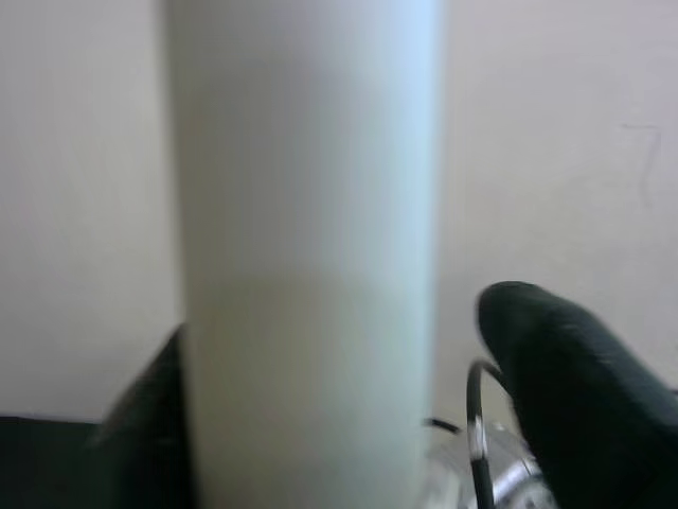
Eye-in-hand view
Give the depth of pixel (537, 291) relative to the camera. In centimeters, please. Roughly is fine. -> 9 centimeters.
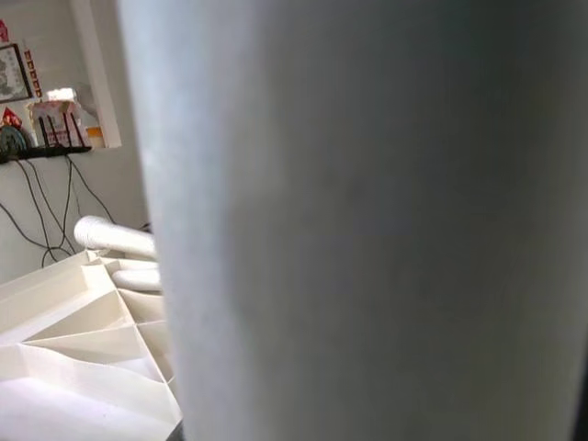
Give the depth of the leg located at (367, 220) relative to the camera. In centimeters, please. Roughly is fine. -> 7 centimeters.
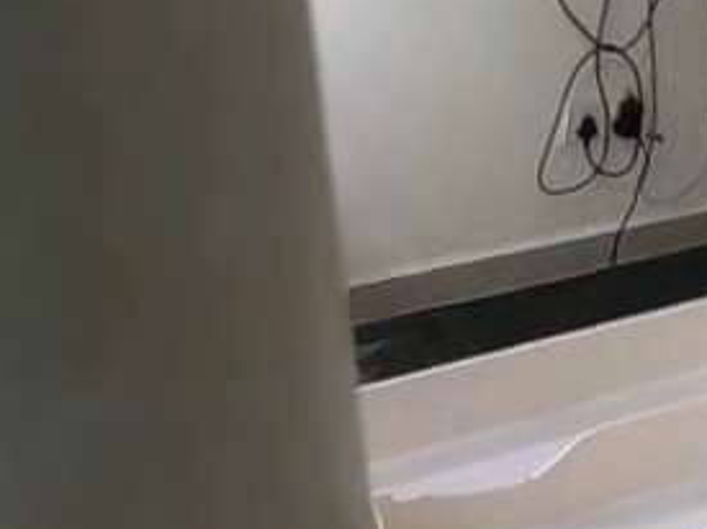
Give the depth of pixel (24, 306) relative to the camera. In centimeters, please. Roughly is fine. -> 4 centimeters.
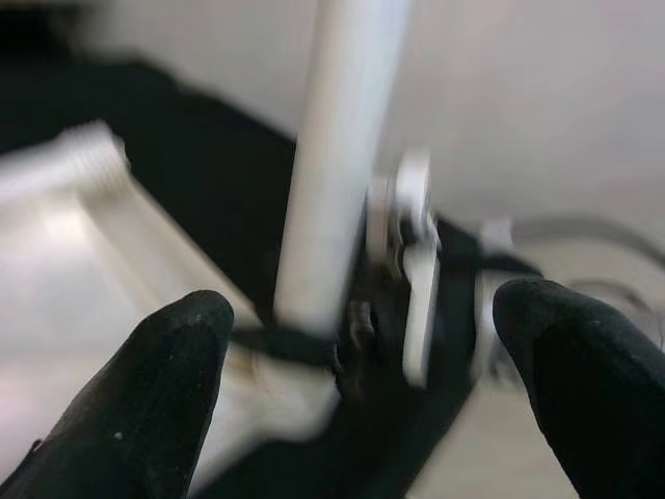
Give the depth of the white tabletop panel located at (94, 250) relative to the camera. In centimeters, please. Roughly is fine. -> 31 centimeters.
